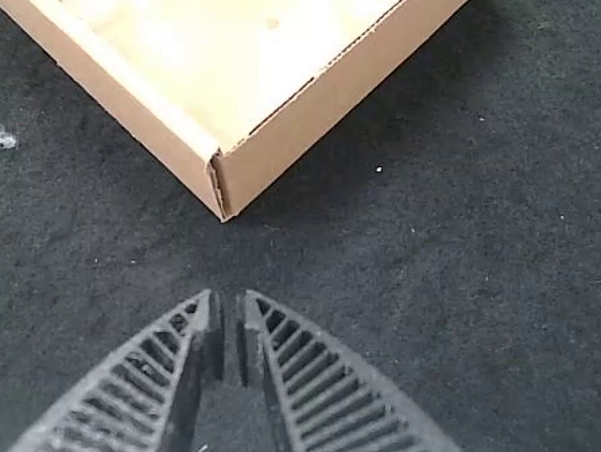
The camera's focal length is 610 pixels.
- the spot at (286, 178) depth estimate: 232mm.
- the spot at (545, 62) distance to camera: 251mm.
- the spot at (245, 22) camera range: 255mm.
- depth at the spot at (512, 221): 226mm.
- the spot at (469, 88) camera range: 247mm.
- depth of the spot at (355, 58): 204mm.
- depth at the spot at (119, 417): 96mm.
